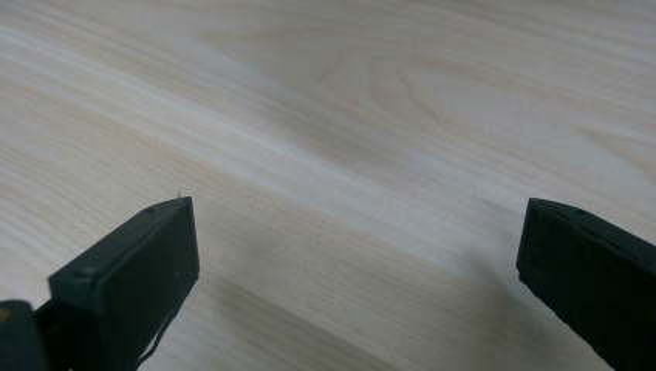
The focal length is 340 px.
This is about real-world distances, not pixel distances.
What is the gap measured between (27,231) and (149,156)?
0.152 feet

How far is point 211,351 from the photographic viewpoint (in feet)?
0.32

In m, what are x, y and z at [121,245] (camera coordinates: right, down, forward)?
(-0.037, 0.011, 0.060)

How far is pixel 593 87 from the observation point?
0.425ft

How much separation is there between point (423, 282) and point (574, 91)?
0.10m

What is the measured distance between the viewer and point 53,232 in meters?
0.11

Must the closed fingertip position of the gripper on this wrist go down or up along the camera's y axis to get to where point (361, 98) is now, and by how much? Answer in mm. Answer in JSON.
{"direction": "up", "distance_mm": 41}

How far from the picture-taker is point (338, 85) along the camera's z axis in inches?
5.31

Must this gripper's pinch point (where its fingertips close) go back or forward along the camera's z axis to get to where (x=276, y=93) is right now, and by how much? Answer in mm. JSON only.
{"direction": "forward", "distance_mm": 22}

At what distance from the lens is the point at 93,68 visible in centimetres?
14.4

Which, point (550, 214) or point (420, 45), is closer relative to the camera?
point (550, 214)

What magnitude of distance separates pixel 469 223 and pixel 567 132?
0.176 ft

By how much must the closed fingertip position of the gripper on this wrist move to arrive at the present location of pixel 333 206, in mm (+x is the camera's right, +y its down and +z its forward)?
(-7, 1, 2)

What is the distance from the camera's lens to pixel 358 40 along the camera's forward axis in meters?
0.14

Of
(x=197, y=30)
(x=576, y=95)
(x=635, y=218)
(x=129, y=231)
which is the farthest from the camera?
(x=197, y=30)

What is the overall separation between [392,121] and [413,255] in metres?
0.05

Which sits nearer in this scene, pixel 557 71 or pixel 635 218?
pixel 635 218

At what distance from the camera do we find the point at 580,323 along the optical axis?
69 millimetres

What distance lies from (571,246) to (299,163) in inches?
3.25

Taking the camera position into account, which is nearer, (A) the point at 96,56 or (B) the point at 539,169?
(B) the point at 539,169

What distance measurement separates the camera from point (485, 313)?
0.10 m

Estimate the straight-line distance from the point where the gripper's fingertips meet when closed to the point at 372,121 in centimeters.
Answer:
3.5

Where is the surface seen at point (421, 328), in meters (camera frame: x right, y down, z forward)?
(0.027, 0.042, 0.097)

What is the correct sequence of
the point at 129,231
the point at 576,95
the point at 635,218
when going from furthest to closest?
the point at 576,95
the point at 635,218
the point at 129,231

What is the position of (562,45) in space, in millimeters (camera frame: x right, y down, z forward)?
(98, -58, 139)

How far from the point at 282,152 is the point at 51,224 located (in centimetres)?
8.3

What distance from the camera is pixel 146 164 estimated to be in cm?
12.3
